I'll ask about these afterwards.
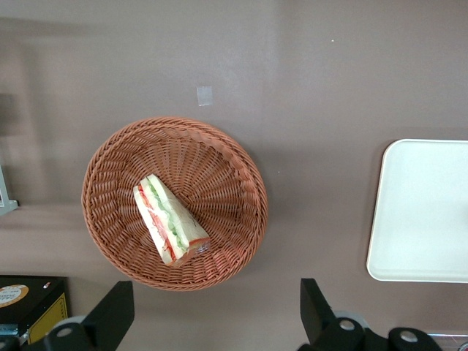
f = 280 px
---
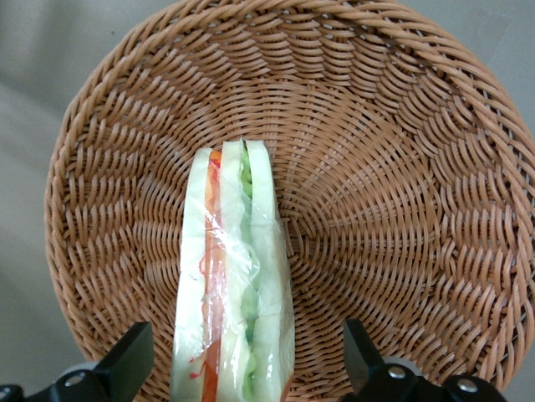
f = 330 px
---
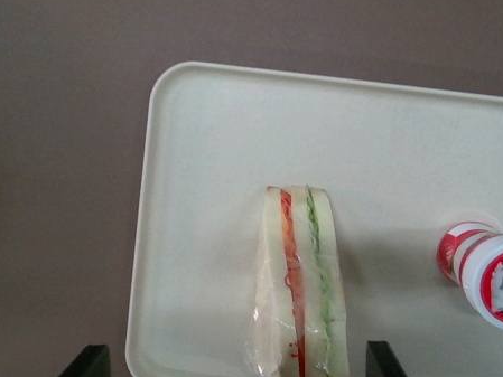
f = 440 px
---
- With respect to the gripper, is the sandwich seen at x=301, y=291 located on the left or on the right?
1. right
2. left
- 1.
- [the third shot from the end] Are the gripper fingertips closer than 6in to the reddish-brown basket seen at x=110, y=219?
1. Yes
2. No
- 2.
